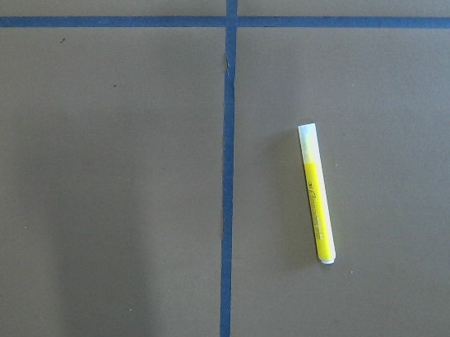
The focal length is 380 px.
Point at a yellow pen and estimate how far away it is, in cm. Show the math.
Position in the image: (317, 193)
Endpoints: (305, 124), (327, 264)
Size in the image = √((327 − 305)² + (264 − 124)²) = 142 px
Physical size ≈ 13.4 cm
Depth = focal length × physical size / size in the image = 380 × 13.4 / 142 = 35.9 cm
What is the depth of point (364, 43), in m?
0.354
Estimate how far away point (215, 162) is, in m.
0.365
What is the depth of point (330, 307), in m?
0.371
